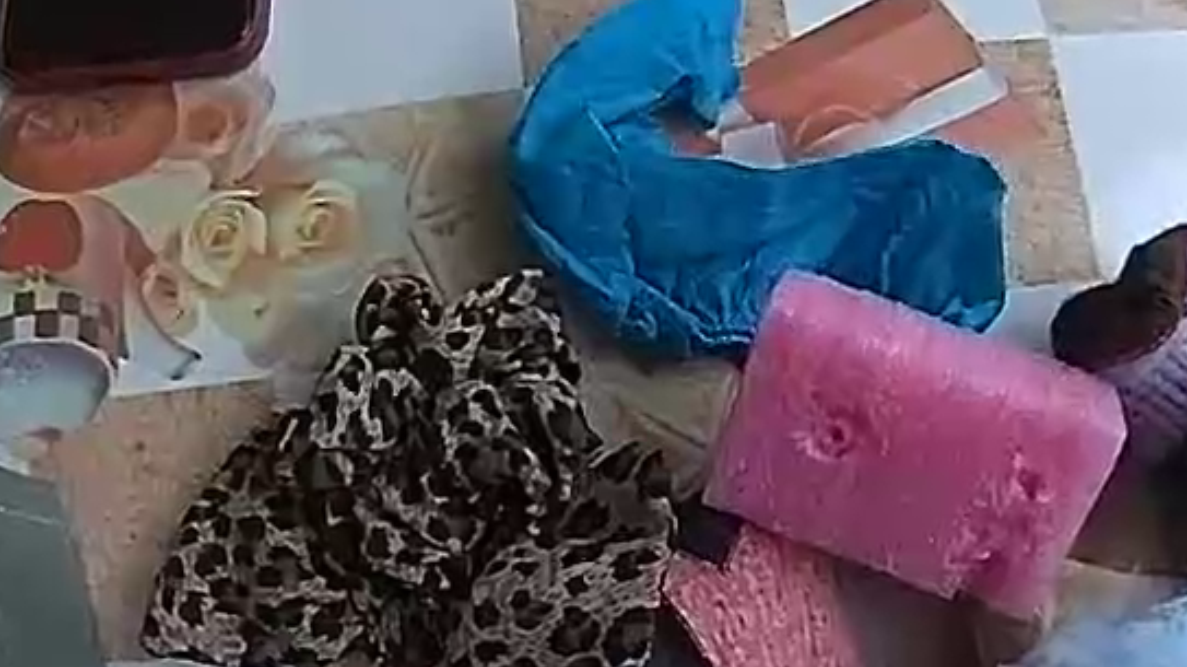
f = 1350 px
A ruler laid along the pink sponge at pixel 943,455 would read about 69 millimetres.
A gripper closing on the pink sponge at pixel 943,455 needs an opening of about 49 millimetres.
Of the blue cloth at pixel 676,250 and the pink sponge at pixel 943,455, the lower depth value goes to the pink sponge.
